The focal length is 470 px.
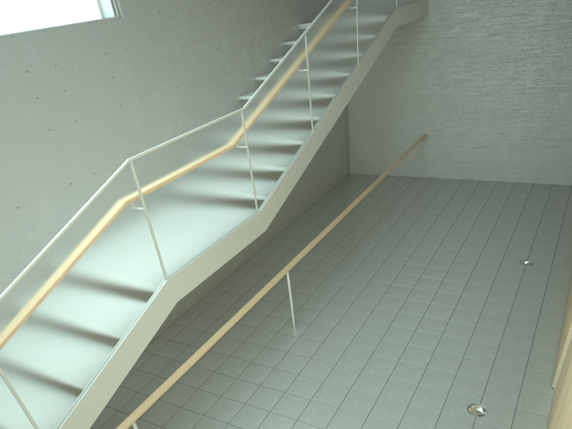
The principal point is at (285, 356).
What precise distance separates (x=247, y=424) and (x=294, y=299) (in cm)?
246

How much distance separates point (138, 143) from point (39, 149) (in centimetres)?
127

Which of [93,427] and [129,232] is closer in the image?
[129,232]

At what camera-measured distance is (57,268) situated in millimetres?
3186

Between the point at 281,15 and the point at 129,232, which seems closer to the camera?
the point at 129,232

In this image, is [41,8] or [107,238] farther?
[41,8]

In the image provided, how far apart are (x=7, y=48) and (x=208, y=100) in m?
2.72

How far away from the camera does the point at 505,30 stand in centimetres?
795

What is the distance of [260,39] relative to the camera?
693cm

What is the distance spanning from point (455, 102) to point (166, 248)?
7.51 meters

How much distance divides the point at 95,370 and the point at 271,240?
538cm

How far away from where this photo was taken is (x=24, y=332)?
10.1ft

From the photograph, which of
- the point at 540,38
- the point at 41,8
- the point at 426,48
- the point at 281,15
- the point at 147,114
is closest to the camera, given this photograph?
the point at 41,8

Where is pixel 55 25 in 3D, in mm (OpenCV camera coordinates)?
(-2126, -3047, 4367)

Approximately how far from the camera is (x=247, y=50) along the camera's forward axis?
22.1ft

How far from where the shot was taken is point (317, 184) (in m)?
9.50

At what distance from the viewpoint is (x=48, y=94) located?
174 inches

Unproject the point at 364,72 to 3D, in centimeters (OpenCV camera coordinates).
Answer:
(110, -397, 663)

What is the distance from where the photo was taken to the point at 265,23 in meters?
6.96

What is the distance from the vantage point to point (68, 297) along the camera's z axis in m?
3.31

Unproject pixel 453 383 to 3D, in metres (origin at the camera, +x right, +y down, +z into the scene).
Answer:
(1.79, 0.29, 5.06)

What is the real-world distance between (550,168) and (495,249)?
3.00 metres

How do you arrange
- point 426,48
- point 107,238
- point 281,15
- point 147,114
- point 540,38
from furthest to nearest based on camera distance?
point 426,48 > point 540,38 > point 281,15 > point 147,114 > point 107,238
